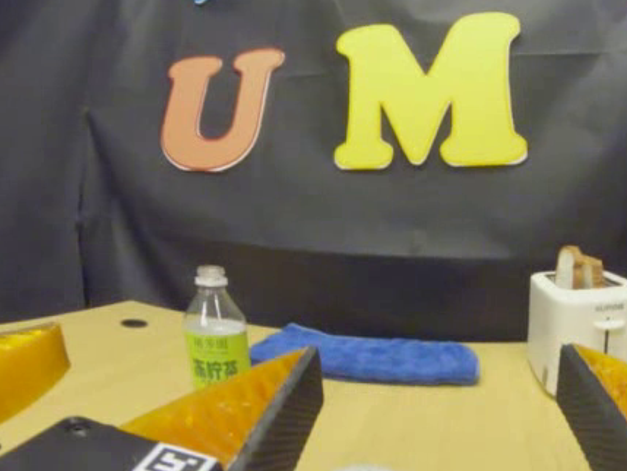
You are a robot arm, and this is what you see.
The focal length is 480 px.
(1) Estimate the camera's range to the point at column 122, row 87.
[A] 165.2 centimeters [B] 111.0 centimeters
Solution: B
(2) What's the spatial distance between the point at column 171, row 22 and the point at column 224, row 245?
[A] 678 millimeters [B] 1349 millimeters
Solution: A
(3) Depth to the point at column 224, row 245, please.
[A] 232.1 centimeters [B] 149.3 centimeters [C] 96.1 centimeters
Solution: C
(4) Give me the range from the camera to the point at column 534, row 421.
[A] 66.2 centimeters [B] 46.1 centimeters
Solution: B
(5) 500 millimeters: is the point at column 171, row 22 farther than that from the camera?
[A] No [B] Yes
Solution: B
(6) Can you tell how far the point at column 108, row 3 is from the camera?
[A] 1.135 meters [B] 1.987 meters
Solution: A
